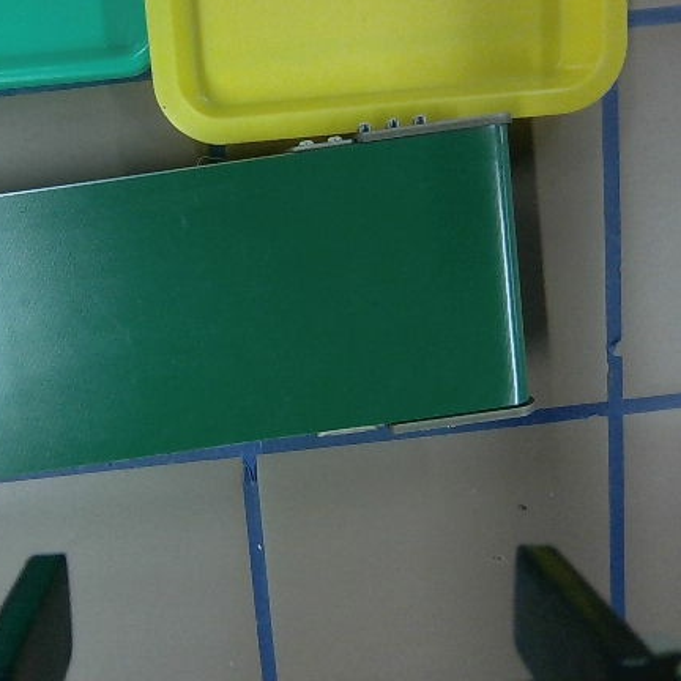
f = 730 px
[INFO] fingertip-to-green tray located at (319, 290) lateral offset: Right: 33 mm.
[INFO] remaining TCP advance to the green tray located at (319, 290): 233 mm.
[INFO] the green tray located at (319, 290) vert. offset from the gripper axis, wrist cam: Up: 38 mm.
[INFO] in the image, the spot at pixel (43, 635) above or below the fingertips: Below.
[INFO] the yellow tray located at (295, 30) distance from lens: 432 mm.
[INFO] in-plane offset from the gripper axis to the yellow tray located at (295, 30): Right: 24 mm / up: 187 mm.
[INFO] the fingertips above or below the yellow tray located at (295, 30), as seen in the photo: Below.
